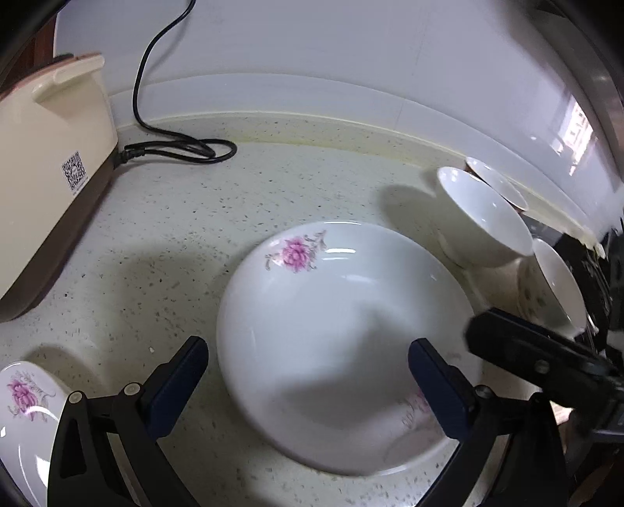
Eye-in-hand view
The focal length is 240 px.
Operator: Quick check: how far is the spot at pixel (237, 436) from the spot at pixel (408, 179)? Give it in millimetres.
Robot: Roughly 324 mm.
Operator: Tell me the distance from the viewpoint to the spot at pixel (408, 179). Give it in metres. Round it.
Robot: Roughly 0.28 m.
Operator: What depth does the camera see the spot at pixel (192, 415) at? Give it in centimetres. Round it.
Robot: Roughly 10 cm.
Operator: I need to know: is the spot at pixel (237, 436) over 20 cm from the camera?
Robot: Nope.
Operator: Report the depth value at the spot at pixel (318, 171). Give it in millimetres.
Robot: Roughly 253 mm.
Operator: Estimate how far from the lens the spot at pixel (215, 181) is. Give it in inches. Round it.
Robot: Roughly 9 in.
